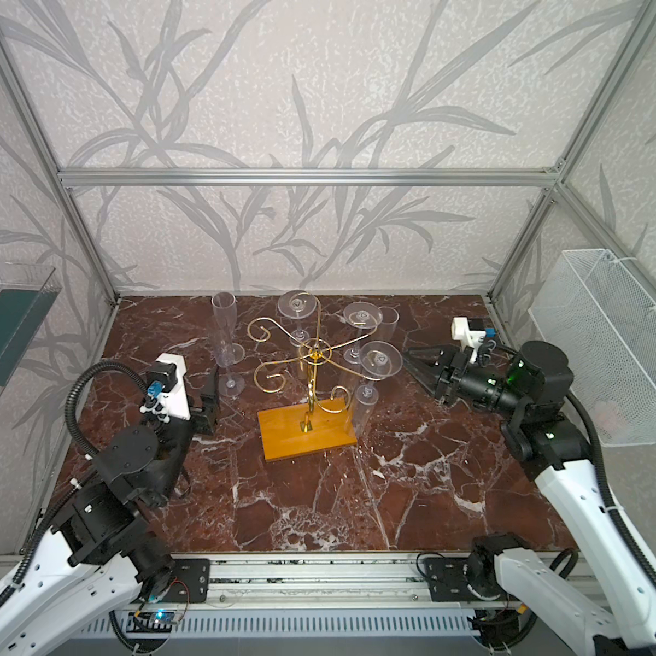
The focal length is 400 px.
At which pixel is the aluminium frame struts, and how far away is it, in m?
(71, 179), 0.960 m
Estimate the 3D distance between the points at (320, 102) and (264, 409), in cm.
70.5
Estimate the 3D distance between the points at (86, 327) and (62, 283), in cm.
15.4
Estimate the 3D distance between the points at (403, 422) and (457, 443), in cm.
12.9
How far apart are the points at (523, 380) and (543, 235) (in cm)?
70.2
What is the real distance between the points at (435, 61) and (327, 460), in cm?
86.2
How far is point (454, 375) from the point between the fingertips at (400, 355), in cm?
10.5
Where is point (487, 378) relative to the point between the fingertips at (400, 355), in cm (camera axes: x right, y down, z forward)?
10.7, 2.9, -7.6
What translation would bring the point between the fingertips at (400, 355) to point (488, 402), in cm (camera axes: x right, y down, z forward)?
10.7, 6.4, -7.9
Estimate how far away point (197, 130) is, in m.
0.905
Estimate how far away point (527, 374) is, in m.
0.533
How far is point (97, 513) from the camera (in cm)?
47.7
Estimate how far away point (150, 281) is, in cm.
124.6
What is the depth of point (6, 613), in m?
0.429
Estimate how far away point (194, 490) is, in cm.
86.5
